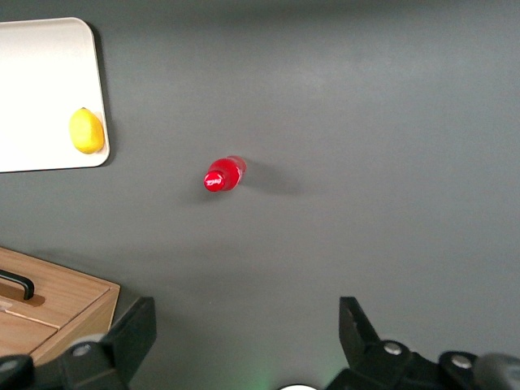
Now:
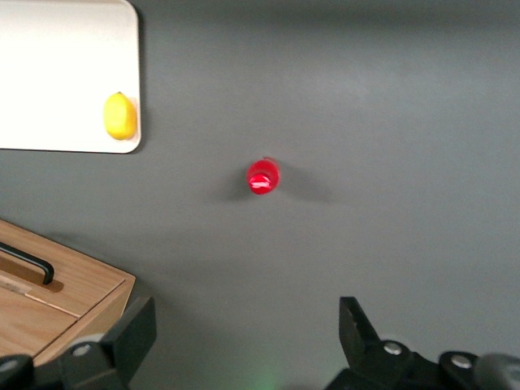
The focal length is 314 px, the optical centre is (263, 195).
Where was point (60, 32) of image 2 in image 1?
[21, 55]
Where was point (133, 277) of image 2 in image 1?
[118, 286]
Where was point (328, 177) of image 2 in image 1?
[295, 169]
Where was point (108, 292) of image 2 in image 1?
[90, 302]
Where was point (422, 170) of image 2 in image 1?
[387, 153]
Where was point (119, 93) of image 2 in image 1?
[83, 108]
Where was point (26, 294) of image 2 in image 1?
[6, 310]
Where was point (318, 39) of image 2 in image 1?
[269, 36]
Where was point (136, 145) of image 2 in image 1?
[106, 157]
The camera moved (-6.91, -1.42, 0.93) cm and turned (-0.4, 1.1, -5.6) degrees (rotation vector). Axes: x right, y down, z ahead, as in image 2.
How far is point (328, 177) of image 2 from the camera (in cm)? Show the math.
Match in image 1: (295, 169)
Lens distortion: small
Corrected for the turn = (295, 169) rotated by (0.4, -1.1, 5.6) degrees = (291, 170)
Parallax in x = 291 - 328 = -37 px
Pixels from centre = 291 - 263 = 28 px
Depth = (focal length * move right - pixels from centre * move ahead) / parallax = (314 * (-6.91) - 28 * 0.93) / (-37) = (-2169.74 - 26.04) / (-37) = -2195.78 / (-37) = 59.3 cm
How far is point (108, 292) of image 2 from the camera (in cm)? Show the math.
Match in image 1: (90, 302)
Lens distortion: small
Corrected for the turn = (90, 302) rotated by (0.4, -1.1, 5.6) degrees = (73, 283)
Parallax in x = 73 - 108 = -35 px
Pixels from centre = 73 - 263 = -190 px
Depth = (focal length * move right - pixels from centre * move ahead) / parallax = (314 * (-6.91) - (-190) * 0.93) / (-35) = (-2169.74 - (-176.7)) / (-35) = -1993.04 / (-35) = 56.9 cm
